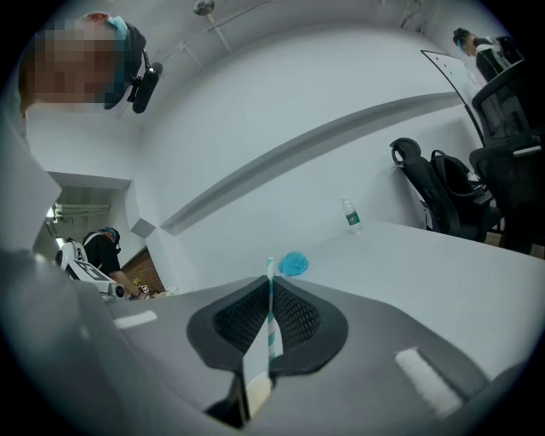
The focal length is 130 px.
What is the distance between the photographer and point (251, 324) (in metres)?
0.078

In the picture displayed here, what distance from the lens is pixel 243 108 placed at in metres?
0.882

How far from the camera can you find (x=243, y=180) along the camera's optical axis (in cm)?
106.0

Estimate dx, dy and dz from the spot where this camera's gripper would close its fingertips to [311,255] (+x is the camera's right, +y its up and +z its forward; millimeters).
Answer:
(228, -181, 602)

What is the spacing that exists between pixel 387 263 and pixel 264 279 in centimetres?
42.9

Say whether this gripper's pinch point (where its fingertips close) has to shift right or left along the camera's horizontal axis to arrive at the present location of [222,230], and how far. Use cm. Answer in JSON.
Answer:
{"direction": "left", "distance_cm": 45.5}

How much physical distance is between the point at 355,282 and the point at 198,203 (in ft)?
4.264

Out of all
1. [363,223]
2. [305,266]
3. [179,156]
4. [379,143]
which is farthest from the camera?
[179,156]

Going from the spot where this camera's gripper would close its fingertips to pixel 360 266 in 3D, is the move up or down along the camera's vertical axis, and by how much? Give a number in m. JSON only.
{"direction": "down", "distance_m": 0.126}

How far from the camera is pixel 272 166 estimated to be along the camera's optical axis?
1.011 metres

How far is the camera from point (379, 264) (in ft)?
1.084

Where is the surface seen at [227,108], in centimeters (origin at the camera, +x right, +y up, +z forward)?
(-39.7, 94.3, 90.9)

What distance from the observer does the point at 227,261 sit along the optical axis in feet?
3.765

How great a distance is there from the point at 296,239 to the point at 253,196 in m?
0.503

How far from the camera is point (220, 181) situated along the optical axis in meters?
0.960

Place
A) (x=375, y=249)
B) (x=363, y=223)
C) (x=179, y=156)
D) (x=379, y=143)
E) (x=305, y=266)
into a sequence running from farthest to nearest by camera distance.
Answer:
(x=179, y=156), (x=379, y=143), (x=363, y=223), (x=305, y=266), (x=375, y=249)

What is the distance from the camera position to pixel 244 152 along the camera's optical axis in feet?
2.941

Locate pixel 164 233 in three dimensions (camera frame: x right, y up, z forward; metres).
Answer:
(-1.203, -0.204, 1.181)

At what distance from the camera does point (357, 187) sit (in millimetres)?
890

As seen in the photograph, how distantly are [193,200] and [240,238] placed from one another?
1.755 ft

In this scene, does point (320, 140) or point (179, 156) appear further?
point (179, 156)

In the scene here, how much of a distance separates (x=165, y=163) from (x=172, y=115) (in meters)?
0.626

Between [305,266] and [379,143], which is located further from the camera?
[379,143]

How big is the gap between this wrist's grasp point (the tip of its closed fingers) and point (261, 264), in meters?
1.048

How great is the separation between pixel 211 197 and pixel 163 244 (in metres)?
0.771

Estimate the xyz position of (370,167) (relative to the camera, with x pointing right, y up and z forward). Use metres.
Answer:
(0.779, 0.387, 0.856)
